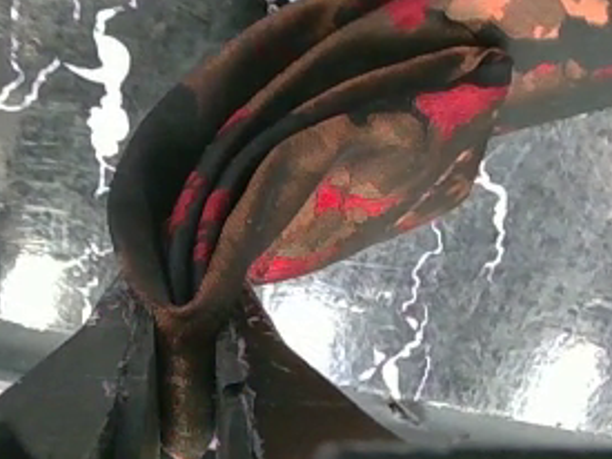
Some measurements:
<question>Is the surface at (216, 132) nearer the camera than the surface at (535, 266) is?</question>
<answer>yes</answer>
<question>Which one's further back, the surface at (595, 346) or the surface at (145, 264)? Use a full sentence.</question>
<answer>Of the surface at (595, 346) and the surface at (145, 264), the one sitting further away is the surface at (595, 346).</answer>
<question>What distance is the surface at (185, 3) from the camera at? Use a full sentence.</question>
<answer>From the viewpoint of this photo, the surface at (185, 3) is 17.3 cm away.</answer>
<question>Estimate depth: the surface at (517, 45). Use a full sentence.</question>
<answer>The surface at (517, 45) lies at roughly 16.0 cm from the camera.</answer>
<question>distance camera the surface at (161, 370)
Use a full sentence.</question>
<answer>In camera coordinates, the surface at (161, 370) has a depth of 11.8 cm.</answer>
